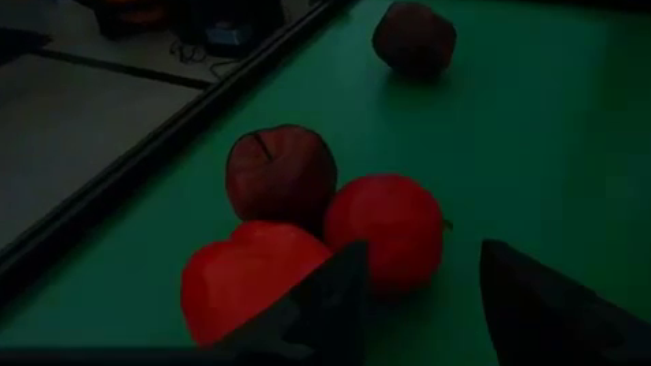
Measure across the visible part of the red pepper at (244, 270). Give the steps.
Real size ≈ 6.5 cm
Endpoints: (182, 311), (305, 232)
Size in the image = √((305 - 182)² + (311 - 232)²) = 146 px
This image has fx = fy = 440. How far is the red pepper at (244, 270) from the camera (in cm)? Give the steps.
Distance = focal length · real size / size in the image = 440 · 6.5 / 146 = 19.6 cm
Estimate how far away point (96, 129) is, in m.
1.905
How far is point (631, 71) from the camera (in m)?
0.426
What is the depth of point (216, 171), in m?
0.358
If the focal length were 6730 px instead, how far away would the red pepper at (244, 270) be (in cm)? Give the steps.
Distance = focal length · real size / size in the image = 6730 · 6.5 / 146 = 299.6 cm
